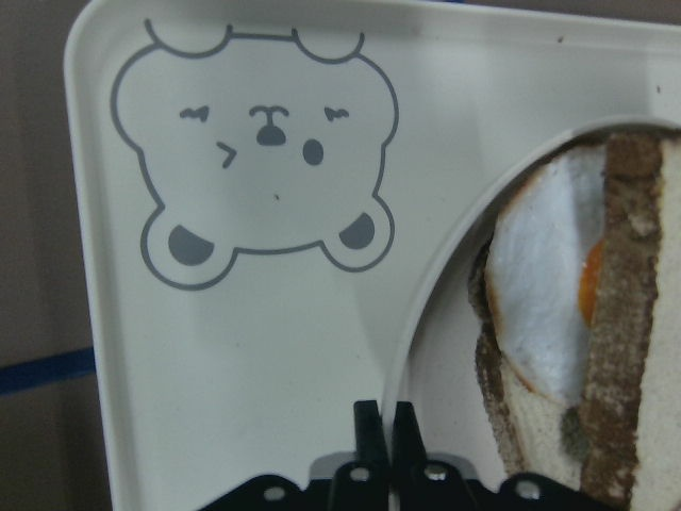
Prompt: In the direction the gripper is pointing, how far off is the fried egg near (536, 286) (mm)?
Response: Roughly 13 mm

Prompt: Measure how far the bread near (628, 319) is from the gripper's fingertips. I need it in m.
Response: Roughly 0.087 m

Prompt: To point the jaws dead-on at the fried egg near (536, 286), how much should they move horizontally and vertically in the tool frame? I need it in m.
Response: Right by 0.054 m / up by 0.046 m

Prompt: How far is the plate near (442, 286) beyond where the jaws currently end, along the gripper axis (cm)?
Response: Roughly 2.8 cm

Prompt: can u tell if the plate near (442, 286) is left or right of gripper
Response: Right

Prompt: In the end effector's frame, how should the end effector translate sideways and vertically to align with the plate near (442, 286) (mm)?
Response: Right by 24 mm / up by 44 mm

